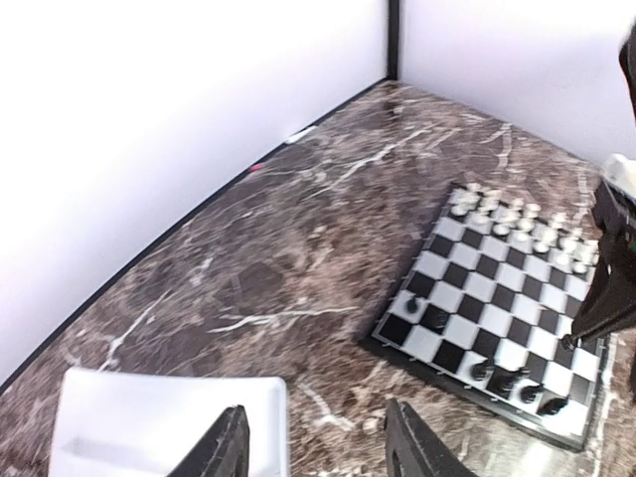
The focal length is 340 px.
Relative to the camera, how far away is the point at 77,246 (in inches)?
15.37

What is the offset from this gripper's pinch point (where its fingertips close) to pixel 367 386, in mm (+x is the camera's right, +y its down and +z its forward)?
(55, 93, 227)

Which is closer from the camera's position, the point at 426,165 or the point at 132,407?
the point at 132,407

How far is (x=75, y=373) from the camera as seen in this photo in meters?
0.313

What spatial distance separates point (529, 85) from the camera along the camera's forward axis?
560 mm

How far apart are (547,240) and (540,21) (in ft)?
1.450

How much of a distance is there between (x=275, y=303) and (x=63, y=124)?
332 millimetres

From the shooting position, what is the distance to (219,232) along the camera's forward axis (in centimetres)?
47.0

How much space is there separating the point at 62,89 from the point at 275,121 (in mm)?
365

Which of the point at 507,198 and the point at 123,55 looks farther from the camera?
the point at 507,198

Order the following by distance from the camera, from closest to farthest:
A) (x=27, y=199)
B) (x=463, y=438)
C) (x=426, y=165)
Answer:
(x=463, y=438) < (x=27, y=199) < (x=426, y=165)

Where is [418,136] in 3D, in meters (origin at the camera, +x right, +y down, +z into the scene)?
(0.194, -0.183, 0.568)

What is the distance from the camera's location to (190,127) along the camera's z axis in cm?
45.4

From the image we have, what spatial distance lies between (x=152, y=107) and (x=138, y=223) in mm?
168

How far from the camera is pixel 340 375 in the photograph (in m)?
0.330

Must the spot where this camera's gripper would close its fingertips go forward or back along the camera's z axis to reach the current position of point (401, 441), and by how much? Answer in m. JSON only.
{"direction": "back", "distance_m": 0.020}

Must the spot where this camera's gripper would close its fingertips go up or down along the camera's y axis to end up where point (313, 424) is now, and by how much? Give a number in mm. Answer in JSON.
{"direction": "down", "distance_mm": 126}

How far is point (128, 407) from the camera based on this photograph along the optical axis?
12.43 inches

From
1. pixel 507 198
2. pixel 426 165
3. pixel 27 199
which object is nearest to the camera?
pixel 27 199

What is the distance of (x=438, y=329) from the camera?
0.331 meters

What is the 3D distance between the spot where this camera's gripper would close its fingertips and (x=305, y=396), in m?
0.250

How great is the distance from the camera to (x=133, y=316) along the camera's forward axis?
0.395 metres

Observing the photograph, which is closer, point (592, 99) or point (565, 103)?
point (592, 99)

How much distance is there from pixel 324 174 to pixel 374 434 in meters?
0.375

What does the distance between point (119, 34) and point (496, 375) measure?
1.822 feet

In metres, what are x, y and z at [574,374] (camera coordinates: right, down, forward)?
(0.285, 0.144, 0.270)

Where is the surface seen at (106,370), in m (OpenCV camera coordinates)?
(-0.251, 0.161, 0.350)
